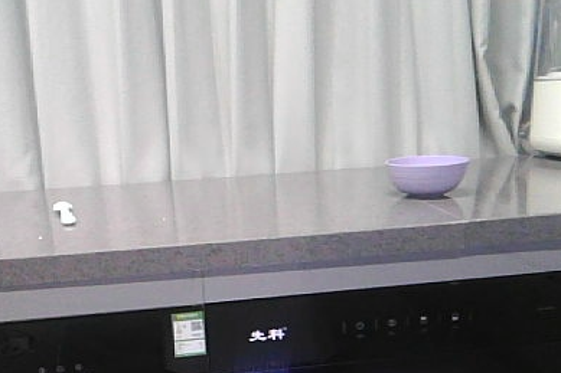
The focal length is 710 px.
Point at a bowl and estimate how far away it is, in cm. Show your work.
Position in the image: (423, 174)
Opposite edges: (390, 176), (462, 176)
Span in the image = 462 − 390 = 72 px
Real span ≈ 11.2 cm
Distance = focal length × real span / span in the image = 710 × 11.2 / 72 = 110.4 cm
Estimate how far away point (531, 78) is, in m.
1.605
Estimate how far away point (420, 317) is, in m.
1.036
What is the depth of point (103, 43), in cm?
148.6
